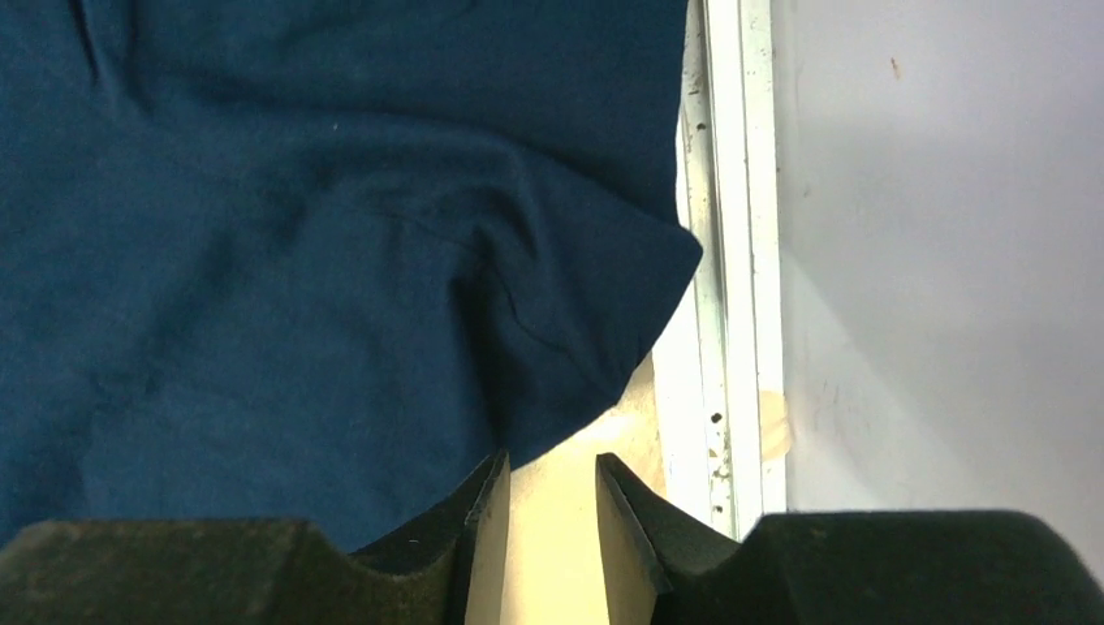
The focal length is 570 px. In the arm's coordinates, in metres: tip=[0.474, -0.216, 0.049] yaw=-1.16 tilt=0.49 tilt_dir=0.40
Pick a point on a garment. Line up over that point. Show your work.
Garment: at (350, 253)
Going straight down, the gripper lands at: (552, 425)
Offset right in the image ≈ -0.057 m
Offset up in the image ≈ 0.050 m
Image right, in the arm's axes = (cos(yaw), sin(yaw)) = (cos(-1.16), sin(-1.16)) = (0.399, -0.917)
Image up, in the arm's axes = (-sin(yaw), cos(yaw)) = (0.917, 0.399)
Move = offset right × image right + offset up × image up = -0.057 × (0.399, -0.917) + 0.050 × (0.917, 0.399) = (0.023, 0.072) m
Target = tip + move = (0.474, -0.216) + (0.023, 0.072) = (0.497, -0.144) m
Distance to move = √(0.023² + 0.072²) = 0.076 m
Lined up before moving (within 0.02 m)? 0.076 ≥ 0.02, so no
